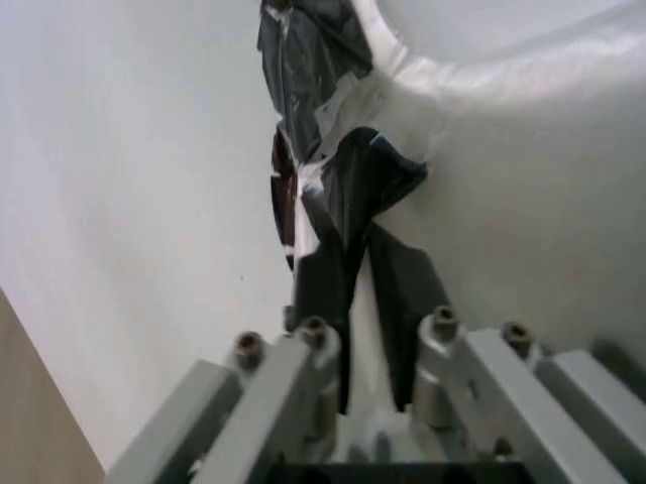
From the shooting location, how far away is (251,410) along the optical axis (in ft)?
0.215

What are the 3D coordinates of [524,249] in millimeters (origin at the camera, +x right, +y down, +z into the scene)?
(71, 1, 114)

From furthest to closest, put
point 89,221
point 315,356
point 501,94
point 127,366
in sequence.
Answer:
point 127,366
point 89,221
point 501,94
point 315,356

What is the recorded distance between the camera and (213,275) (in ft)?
0.820

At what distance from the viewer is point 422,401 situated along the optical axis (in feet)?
0.291

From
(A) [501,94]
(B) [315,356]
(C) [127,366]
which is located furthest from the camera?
(C) [127,366]

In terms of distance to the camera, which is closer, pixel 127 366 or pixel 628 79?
pixel 628 79

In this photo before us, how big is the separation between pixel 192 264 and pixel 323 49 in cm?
18.7

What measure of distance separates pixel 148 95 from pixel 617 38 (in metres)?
0.249

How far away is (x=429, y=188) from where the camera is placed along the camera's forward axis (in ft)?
0.411

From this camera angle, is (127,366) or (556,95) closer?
(556,95)

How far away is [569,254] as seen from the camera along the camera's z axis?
106 mm

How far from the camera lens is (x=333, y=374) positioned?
84 millimetres

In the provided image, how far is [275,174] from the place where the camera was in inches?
7.31

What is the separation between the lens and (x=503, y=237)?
0.382 feet

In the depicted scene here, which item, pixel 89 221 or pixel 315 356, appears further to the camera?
pixel 89 221

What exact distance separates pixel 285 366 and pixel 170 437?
2.5 centimetres

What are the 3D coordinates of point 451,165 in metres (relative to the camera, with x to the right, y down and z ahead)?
(0.048, -0.021, 0.119)

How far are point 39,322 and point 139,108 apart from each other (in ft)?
1.750

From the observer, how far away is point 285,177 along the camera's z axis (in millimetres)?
181

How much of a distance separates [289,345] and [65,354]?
0.647m

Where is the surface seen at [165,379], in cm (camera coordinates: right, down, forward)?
(-16.9, 11.1, 35.7)

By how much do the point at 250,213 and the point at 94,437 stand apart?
2.071 feet
